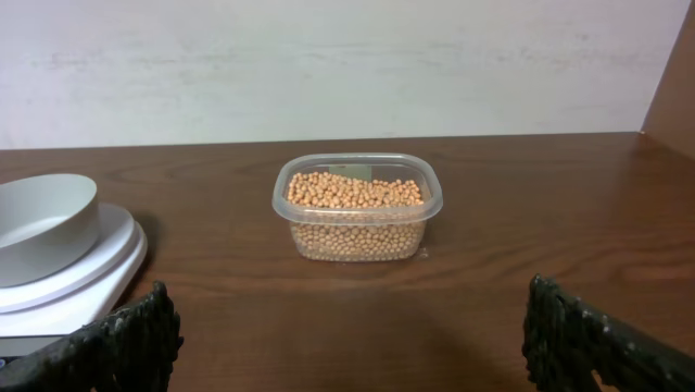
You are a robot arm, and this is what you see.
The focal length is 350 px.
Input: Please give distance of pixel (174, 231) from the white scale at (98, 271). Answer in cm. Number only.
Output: 10.8
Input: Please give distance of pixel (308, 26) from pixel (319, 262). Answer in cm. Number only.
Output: 36.4
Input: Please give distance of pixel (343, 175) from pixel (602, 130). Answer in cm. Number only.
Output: 53.8
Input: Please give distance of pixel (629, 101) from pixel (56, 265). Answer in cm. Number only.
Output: 83.3
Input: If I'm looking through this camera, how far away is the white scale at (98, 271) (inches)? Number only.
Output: 11.8
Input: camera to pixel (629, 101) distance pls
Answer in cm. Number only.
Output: 61.2
